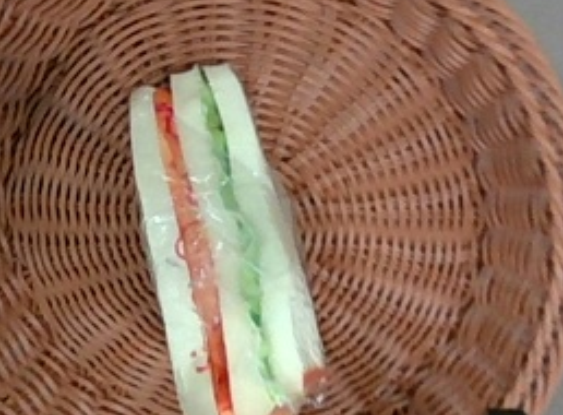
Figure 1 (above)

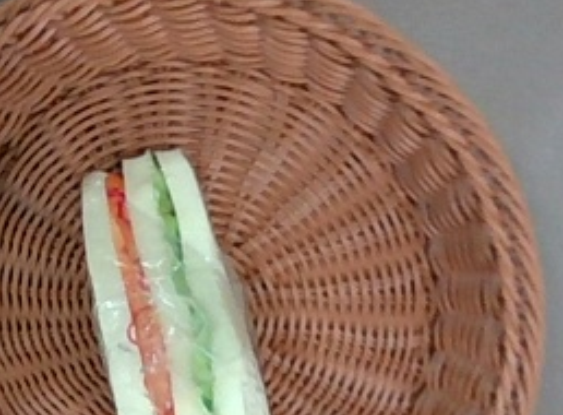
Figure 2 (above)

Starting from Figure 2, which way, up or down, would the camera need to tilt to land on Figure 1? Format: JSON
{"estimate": "down"}
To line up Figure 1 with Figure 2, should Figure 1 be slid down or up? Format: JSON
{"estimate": "down"}
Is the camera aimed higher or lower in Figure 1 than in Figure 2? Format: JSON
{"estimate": "lower"}
